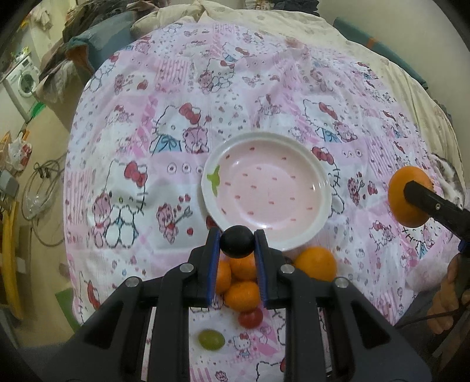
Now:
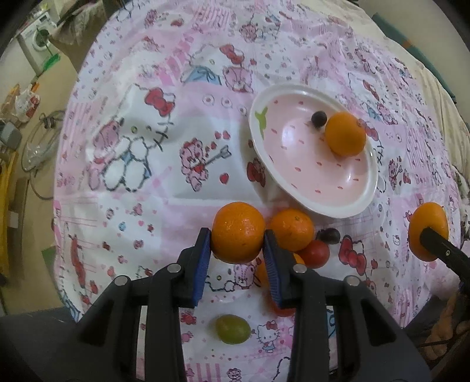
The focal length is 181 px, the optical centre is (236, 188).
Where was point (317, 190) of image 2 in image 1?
[270, 227]
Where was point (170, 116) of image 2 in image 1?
[145, 186]
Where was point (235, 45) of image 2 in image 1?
[193, 102]
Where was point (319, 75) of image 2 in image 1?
[272, 112]
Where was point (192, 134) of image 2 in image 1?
[163, 200]
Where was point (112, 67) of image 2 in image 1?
[95, 138]
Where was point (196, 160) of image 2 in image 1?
[168, 220]
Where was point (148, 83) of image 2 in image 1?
[125, 158]
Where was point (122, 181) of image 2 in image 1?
[119, 240]
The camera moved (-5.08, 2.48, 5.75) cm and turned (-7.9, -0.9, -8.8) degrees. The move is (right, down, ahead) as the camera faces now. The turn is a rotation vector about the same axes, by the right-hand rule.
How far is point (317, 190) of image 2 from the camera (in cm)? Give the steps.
In image 1: (270, 227)
Lens distortion: too large to triangulate
Depth ~ 20.1 cm
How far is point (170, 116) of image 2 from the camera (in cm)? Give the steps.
In image 1: (145, 186)
Lens distortion: too large to triangulate
Depth ~ 17.9 cm
